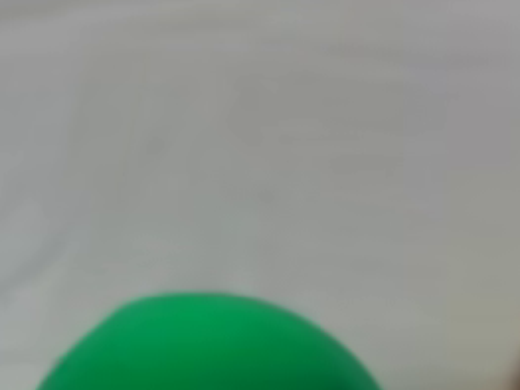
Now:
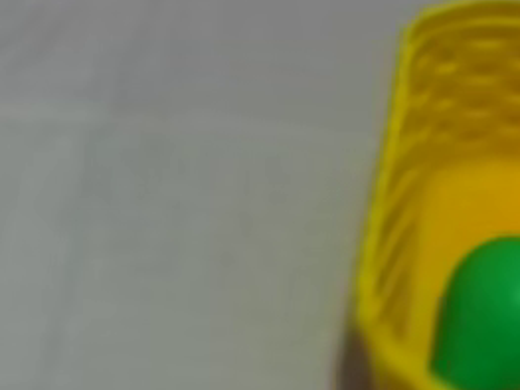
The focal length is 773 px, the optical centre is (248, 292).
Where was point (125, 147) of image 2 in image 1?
out of view
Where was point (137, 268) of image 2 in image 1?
out of view
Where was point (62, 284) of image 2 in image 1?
out of view
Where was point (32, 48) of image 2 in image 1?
[86, 249]
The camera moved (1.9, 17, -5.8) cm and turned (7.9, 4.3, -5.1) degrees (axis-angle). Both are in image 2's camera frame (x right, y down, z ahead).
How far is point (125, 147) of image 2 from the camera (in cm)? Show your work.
Match in image 1: out of view, so can't triangulate
Depth by eye: about 39.6 cm
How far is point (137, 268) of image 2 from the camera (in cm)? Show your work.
Match in image 1: out of view, so can't triangulate
Depth by eye: about 35.9 cm
